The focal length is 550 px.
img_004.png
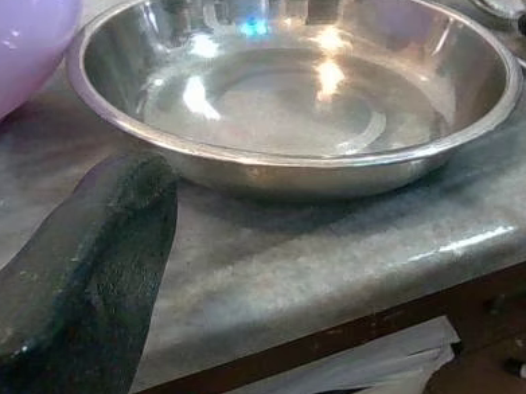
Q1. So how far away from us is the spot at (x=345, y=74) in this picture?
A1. ~0.234 m.

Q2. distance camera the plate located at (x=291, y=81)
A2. ~0.232 m.

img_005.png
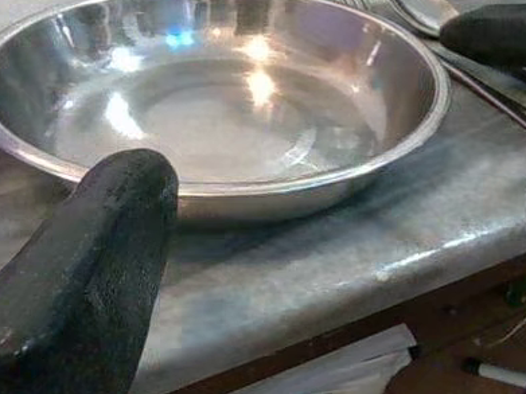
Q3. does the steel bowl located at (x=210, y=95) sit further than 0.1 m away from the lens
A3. Yep.

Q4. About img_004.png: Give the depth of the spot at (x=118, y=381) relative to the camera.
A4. ~0.078 m.

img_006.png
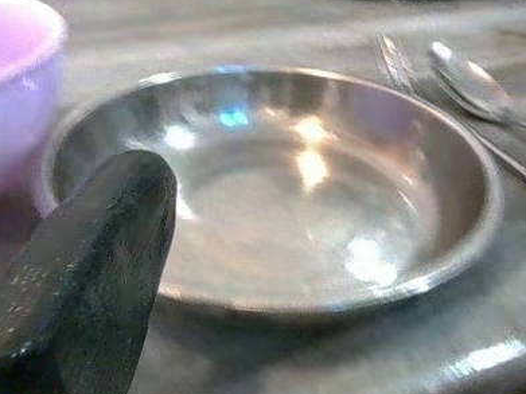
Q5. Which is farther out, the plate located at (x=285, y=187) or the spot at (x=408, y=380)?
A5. The plate located at (x=285, y=187).

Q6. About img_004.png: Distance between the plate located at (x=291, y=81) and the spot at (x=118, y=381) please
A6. ~0.174 m.

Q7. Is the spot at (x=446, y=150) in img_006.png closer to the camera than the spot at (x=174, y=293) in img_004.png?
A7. Nope.

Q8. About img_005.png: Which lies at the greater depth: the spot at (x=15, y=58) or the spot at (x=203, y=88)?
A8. The spot at (x=203, y=88).

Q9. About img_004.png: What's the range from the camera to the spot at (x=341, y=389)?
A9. ~0.683 m.

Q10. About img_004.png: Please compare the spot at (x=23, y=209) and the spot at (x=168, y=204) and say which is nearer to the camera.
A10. The spot at (x=168, y=204).

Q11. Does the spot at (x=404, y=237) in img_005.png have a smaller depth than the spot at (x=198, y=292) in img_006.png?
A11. Nope.

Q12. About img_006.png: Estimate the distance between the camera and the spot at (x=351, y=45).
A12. ~0.387 m.

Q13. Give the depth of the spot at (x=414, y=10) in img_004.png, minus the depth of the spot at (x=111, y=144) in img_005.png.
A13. 0.038 m.

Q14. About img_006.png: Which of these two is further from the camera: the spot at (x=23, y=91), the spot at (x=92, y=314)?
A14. The spot at (x=23, y=91).

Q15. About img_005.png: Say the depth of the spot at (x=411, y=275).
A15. ~0.162 m.

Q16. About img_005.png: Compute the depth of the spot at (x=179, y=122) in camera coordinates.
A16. ~0.215 m.

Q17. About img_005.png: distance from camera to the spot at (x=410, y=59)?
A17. ~0.216 m.

